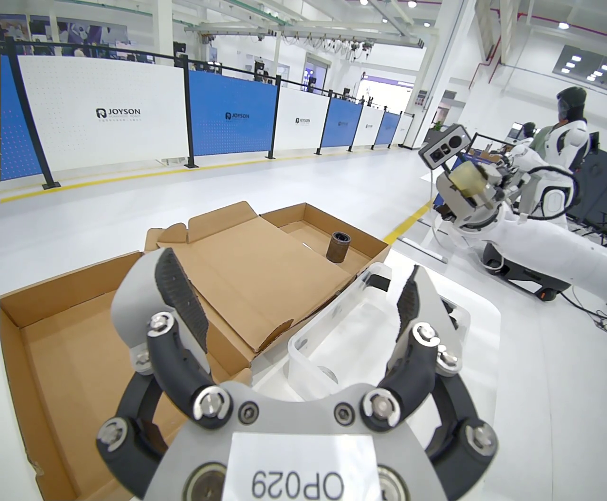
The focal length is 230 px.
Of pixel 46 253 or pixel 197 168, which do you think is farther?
pixel 197 168

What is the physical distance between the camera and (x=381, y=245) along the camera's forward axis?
64.2 centimetres

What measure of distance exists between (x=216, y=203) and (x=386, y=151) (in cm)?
546.3

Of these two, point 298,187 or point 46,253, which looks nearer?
point 46,253

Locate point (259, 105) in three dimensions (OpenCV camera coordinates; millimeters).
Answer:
(-499, -2126, 3142)

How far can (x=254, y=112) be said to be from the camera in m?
3.151

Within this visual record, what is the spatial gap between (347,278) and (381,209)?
2767 millimetres

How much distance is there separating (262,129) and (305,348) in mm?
3718

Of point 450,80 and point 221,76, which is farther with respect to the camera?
point 450,80

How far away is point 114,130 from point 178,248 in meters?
2.620

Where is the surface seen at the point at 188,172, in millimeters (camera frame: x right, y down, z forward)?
(-1293, -1023, 2734)

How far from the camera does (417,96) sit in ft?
17.916

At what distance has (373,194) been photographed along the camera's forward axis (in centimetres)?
338.5

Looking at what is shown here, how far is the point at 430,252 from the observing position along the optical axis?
87.33 inches

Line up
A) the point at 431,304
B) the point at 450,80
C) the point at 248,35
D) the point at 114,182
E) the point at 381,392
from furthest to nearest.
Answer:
the point at 450,80 → the point at 248,35 → the point at 114,182 → the point at 431,304 → the point at 381,392

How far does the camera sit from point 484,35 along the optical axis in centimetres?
527.8

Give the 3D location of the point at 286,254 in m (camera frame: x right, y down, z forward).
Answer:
(-0.020, -0.004, 0.514)

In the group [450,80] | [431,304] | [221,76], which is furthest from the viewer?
[450,80]

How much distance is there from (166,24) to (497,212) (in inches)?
129.81

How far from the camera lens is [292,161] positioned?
13.000ft

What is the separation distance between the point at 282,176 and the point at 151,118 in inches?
65.90

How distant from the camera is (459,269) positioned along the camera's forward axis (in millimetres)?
2081

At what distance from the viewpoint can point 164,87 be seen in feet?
7.386
